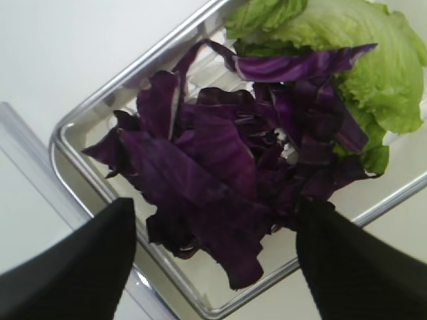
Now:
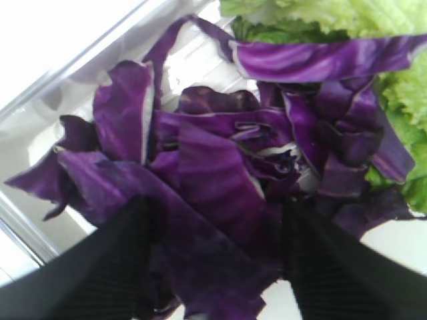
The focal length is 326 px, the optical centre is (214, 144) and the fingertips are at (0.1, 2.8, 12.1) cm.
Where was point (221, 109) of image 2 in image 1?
[227, 102]
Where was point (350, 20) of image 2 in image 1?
[312, 39]
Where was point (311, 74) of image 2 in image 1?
[288, 76]
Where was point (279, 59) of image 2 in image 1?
[267, 66]
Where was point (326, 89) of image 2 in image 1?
[299, 85]
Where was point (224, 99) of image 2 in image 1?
[229, 96]
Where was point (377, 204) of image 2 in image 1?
[341, 168]
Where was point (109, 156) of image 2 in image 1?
[151, 134]
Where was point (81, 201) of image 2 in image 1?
[129, 167]
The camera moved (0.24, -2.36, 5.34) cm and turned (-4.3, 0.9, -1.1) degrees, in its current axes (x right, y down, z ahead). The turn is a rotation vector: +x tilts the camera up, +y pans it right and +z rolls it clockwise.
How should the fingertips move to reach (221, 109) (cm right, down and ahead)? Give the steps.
In image 1: (227, 102)
Lens distortion: small
Corrected for the turn = (227, 102) rotated by (4.3, -0.9, 1.1) degrees = (223, 77)
Disparity in y = 77 - 109 = -32 px
Pixels from centre = 77 - 144 = -67 px
Depth = (focal length * move down - pixels from centre * move ahead) / disparity = (326 * (-2.36) - (-67) * 5.34) / (-32) = (-769.36 - (-357.78)) / (-32) = -411.58 / (-32) = 12.9 cm
Right of the camera = (x - centre x) * depth / focal length = (221 - 214) * 12.9 / 326 = 0.3 cm
Down from the camera = (y - centre y) * depth / focal length = (109 - 144) * 12.9 / 326 = -1.4 cm
Offset = (right, down, depth) - fingertips = (0.3, -1.4, 12.9) - (0.1, 2.8, 12.1) = (0.2, -4.2, 0.8) cm
Between the fingers? no
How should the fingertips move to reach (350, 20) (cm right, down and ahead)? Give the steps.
In image 1: (312, 39)
Lens distortion: small
Corrected for the turn = (312, 39) rotated by (4.3, -0.9, 1.1) degrees = (311, 14)
Disparity in x = 311 - 350 = -39 px
Pixels from centre = 311 - 214 = 97 px
Depth = (focal length * move right - pixels from centre * move ahead) / disparity = (326 * 0.24 - 97 * 5.34) / (-39) = (78.24 - 517.98) / (-39) = -439.74 / (-39) = 11.3 cm
Right of the camera = (x - centre x) * depth / focal length = (350 - 214) * 11.3 / 326 = 4.7 cm
Down from the camera = (y - centre y) * depth / focal length = (20 - 144) * 11.3 / 326 = -4.3 cm
Offset = (right, down, depth) - fingertips = (4.7, -4.3, 11.3) - (0.1, 2.8, 12.1) = (4.6, -7.1, -0.8) cm
Between the fingers? no
